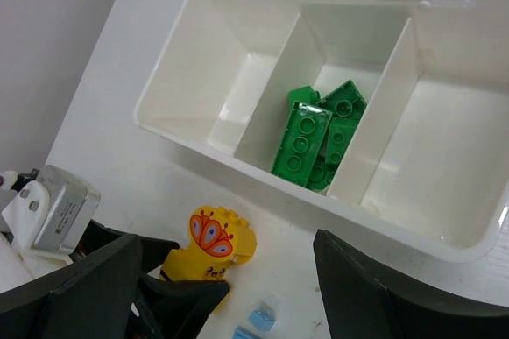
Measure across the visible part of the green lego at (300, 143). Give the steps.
True span ≈ 3.1 cm
Opposite edges: (283, 137), (319, 150)
Span in the image = sqrt((319 - 283)^2 + (150 - 137)^2) = 38 px
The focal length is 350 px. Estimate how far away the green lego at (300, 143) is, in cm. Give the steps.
Depth = focal length * true span / span in the image = 350 * 3.1 / 38 = 28.6 cm
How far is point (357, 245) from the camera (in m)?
0.267
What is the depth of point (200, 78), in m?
0.348
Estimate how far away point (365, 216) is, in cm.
17.7
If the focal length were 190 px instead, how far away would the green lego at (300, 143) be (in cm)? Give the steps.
Depth = focal length * true span / span in the image = 190 * 3.1 / 38 = 15.5 cm
